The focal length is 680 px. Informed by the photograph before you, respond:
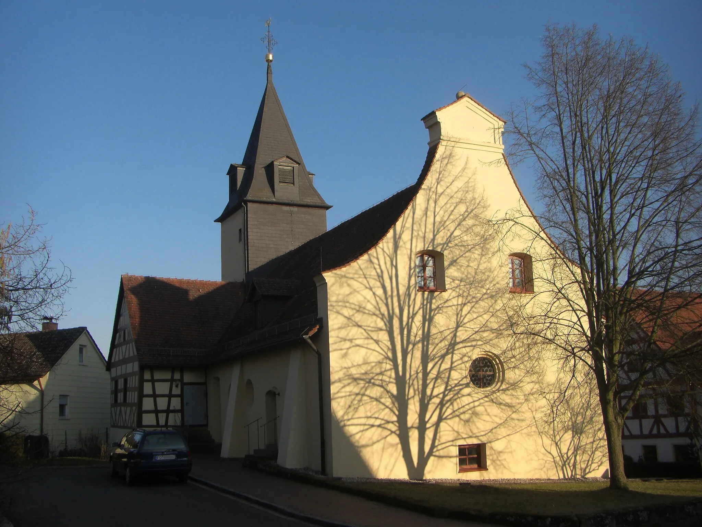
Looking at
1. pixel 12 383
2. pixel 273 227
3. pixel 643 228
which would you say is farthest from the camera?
pixel 273 227

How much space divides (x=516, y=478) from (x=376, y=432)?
430cm

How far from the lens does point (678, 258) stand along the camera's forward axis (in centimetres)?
1334

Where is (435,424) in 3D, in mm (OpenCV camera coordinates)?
(2183, 4151, 17562)

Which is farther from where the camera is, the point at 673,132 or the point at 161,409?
the point at 161,409

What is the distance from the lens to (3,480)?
30.2 ft

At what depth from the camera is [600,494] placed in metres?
13.3

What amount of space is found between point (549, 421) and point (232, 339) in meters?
12.1

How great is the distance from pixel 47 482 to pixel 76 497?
11.4 feet

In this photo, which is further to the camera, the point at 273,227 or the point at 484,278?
the point at 273,227

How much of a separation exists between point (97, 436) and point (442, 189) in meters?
19.3

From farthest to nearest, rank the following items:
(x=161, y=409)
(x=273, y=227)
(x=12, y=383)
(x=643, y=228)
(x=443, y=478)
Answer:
(x=273, y=227) > (x=161, y=409) > (x=443, y=478) > (x=643, y=228) > (x=12, y=383)

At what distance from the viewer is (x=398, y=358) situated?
17.5 meters

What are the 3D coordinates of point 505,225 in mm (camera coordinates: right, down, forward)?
(4384, -1066, 19375)

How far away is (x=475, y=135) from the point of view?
19.5m

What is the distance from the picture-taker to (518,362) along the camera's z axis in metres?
18.6

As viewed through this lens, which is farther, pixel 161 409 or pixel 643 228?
pixel 161 409

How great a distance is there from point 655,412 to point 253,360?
17371 mm

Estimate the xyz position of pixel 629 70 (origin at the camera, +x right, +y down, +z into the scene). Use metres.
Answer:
(5.98, -4.14, 14.64)

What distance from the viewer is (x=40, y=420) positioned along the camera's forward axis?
1168 inches

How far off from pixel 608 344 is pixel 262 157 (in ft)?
72.2

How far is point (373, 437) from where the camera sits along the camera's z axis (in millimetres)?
16875

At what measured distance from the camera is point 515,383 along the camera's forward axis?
18.7 m
